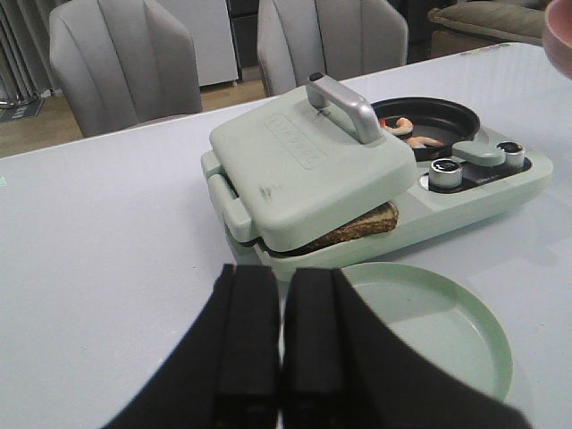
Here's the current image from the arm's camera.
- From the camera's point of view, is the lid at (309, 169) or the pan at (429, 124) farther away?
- The pan
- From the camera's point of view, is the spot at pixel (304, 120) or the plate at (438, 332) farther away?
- The spot at pixel (304, 120)
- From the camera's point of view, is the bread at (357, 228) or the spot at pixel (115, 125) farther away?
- The spot at pixel (115, 125)
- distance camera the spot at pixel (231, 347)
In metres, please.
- 0.082 m
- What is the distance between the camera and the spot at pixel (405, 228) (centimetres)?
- 43.5 cm
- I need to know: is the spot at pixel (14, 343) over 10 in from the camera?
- Yep
